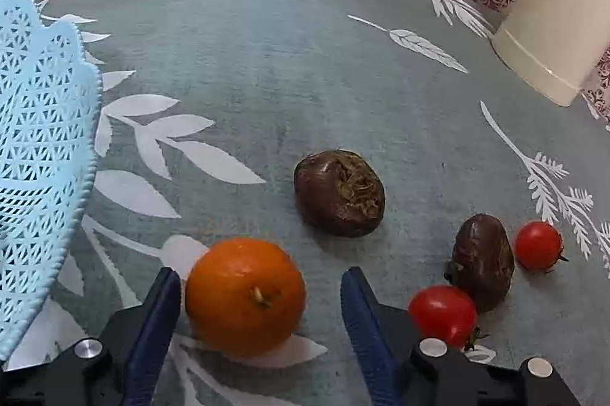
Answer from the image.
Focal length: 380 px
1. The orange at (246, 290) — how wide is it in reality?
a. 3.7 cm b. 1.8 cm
a.
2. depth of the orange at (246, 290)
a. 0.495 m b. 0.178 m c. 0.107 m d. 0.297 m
c.
